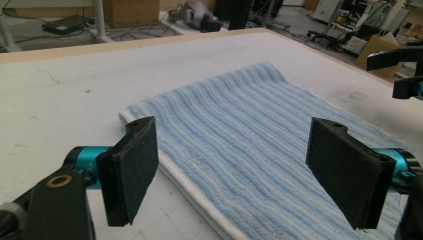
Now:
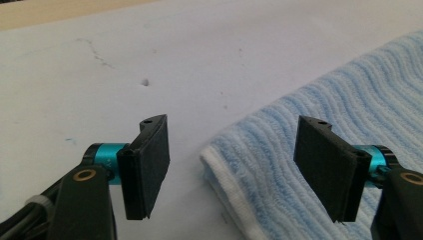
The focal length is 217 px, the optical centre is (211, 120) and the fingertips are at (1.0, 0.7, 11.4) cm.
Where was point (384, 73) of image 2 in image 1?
[234, 81]
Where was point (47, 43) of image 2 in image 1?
[15, 73]
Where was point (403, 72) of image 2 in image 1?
[246, 81]
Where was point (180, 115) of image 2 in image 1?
[110, 104]
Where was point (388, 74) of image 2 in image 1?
[236, 81]
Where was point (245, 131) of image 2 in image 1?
[147, 103]
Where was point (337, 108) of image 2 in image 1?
[203, 95]
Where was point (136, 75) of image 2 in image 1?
[81, 88]
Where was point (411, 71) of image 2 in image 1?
[252, 81]
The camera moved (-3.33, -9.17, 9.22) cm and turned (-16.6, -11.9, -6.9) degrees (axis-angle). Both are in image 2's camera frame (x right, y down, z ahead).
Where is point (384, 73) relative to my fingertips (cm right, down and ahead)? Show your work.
In image 1: (234, 81)
Lens distortion: small
Corrected for the turn = (234, 81) rotated by (16.6, 11.9, 6.9) degrees = (296, 13)
Disparity in x = 296 - 384 = -88 px
Pixels from centre = 296 - 211 = 85 px
Depth = (focal length * move right - pixels from centre * move ahead) / disparity = (217 * (-3.33) - 85 * 9.22) / (-88) = (-722.61 - 783.7) / (-88) = -1506.31 / (-88) = 17.1 cm
Right of the camera: about 13.8 cm
Down from the camera: about -3.7 cm
Offset = (right, down, depth) - fingertips = (13.8, -3.7, 17.1) - (1.0, 0.7, 11.4) = (12.8, -4.4, 5.7) cm
Is that point where the fingertips would close? no
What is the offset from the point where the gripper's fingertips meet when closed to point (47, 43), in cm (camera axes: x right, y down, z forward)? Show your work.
In image 1: (15, 73)
Lens distortion: small
Corrected for the turn = (15, 73) rotated by (16.6, 11.9, 6.9) degrees = (78, -7)
Disparity in y = -7 - 43 = -50 px
Pixels from centre = -7 - 120 = -127 px
Depth = (focal length * move down - pixels from centre * move ahead) / disparity = (217 * (-9.17) - (-127) * 9.22) / (-50) = (-1989.89 - (-1170.94)) / (-50) = -818.95 / (-50) = 16.4 cm
Right of the camera: about -12.6 cm
Down from the camera: about -5.8 cm
Offset = (right, down, depth) - fingertips = (-12.6, -5.8, 16.4) - (1.0, 0.7, 11.4) = (-13.6, -6.5, 5.0) cm
Is that point where the fingertips would close? no
